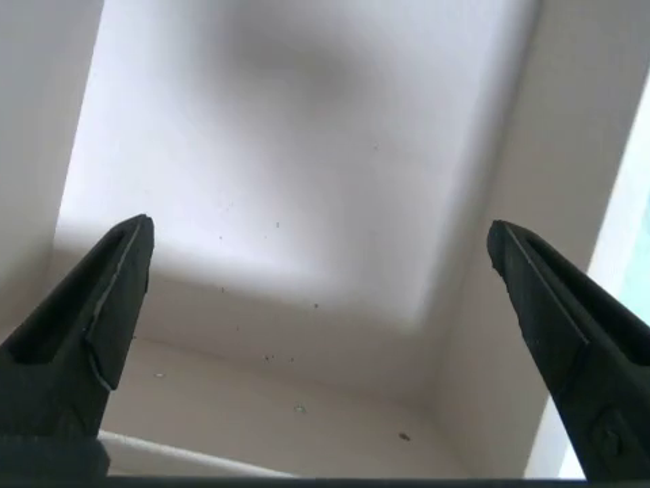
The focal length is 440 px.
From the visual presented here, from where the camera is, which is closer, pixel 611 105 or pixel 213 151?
pixel 611 105

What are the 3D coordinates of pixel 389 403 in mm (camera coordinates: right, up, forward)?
(51, -128, 363)

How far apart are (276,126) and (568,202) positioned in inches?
7.99

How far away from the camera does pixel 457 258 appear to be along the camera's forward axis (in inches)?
14.22

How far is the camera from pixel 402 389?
0.367 metres

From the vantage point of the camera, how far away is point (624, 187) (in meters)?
0.221

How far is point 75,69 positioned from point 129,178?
0.274 ft

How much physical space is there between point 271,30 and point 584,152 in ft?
0.744

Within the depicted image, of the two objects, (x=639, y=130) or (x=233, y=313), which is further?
(x=233, y=313)

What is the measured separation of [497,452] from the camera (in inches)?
10.42

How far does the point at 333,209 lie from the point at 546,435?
0.663ft

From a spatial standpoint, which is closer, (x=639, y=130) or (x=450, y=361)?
(x=639, y=130)

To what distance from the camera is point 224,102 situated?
13.11 inches

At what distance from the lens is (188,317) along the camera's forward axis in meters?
0.349

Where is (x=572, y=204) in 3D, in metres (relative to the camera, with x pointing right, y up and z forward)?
(0.131, 0.021, 0.246)

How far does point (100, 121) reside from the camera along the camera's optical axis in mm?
325

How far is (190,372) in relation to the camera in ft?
1.042

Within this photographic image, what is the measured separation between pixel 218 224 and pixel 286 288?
0.074m

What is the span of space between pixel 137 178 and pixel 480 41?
0.284m

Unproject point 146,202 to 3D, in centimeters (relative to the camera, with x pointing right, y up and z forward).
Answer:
(-13.9, 3.3, 33.7)

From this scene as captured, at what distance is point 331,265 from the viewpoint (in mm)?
357
